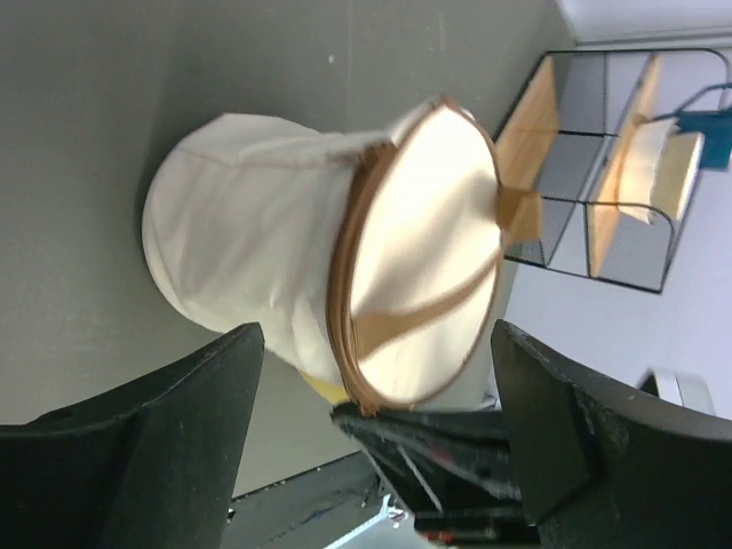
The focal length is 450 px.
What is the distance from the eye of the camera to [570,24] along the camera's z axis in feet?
2.55

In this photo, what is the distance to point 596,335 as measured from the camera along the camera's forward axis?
2.725ft

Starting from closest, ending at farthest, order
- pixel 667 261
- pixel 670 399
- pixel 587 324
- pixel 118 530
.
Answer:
pixel 118 530
pixel 670 399
pixel 667 261
pixel 587 324

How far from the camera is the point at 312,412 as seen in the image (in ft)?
1.55

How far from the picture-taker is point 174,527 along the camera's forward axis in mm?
87

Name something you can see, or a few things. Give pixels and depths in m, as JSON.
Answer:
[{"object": "laundry bag", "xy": [263, 230], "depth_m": 0.219}]

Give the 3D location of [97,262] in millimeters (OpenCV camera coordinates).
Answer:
(-168, -8, 271)

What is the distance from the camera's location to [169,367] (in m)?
0.10

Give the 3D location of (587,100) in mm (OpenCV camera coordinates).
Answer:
(372, -303, 765)

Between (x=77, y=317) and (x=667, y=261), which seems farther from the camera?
(x=667, y=261)

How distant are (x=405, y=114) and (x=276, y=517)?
1.456 feet

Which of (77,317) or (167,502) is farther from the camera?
(77,317)

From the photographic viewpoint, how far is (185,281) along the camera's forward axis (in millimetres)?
263

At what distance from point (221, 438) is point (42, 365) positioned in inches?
8.54

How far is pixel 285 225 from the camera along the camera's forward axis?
211 millimetres

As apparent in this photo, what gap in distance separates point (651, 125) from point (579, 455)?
645 millimetres

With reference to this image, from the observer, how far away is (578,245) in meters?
0.66

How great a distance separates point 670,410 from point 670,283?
0.84m
